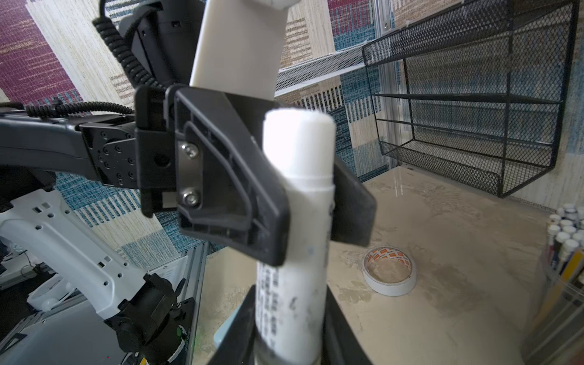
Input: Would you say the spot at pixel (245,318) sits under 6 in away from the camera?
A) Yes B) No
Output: A)
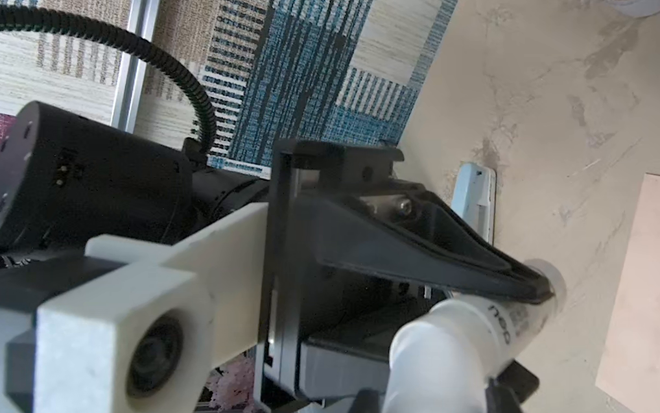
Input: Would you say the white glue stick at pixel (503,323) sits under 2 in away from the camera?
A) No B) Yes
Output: A)
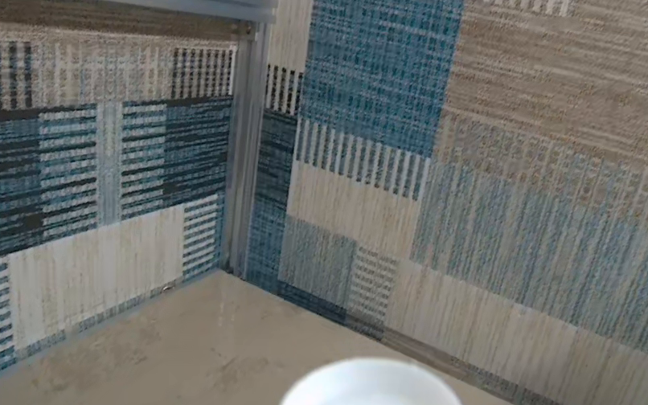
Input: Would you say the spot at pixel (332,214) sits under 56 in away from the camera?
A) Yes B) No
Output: A)
